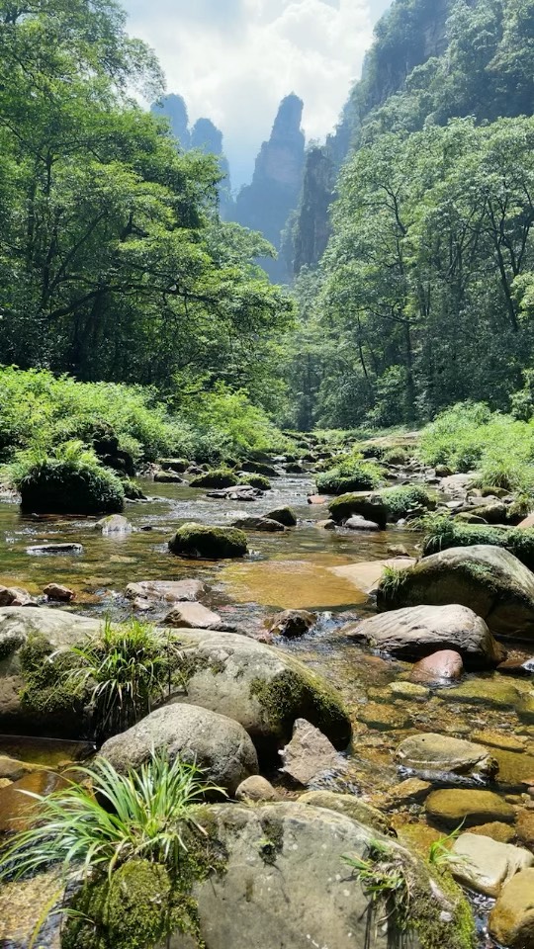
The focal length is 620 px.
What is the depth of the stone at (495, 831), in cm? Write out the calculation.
Edge pixels: (469, 828), (515, 838)
True size ≈ 22.0 cm
Size in pixels = √((515 − 469)² + (838 − 828)²) = 47 px
Distance = focal length × true size / size in pixels = 620 × 22.0 / 47 = 290.2 cm
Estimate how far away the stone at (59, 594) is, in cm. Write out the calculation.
Edge pixels: (42, 591), (75, 597)
True size ≈ 32.8 cm
Size in pixels = √((75 − 42)² + (597 − 591)²) = 34 px
Distance = focal length × true size / size in pixels = 620 × 32.8 / 34 = 598.1 cm
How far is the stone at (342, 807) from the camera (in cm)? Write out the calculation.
Edge pixels: (301, 794), (392, 828)
True size ≈ 36.7 cm
Size in pixels = √((392 − 301)² + (828 − 794)²) = 97 px
Distance = focal length × true size / size in pixels = 620 × 36.7 / 97 = 234.6 cm
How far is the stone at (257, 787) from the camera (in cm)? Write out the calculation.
Edge pixels: (235, 794), (279, 795)
True size ≈ 20.4 cm
Size in pixels = √((279 − 235)² + (795 − 794)²) = 44 px
Distance = focal length × true size / size in pixels = 620 × 20.4 / 44 = 287.5 cm
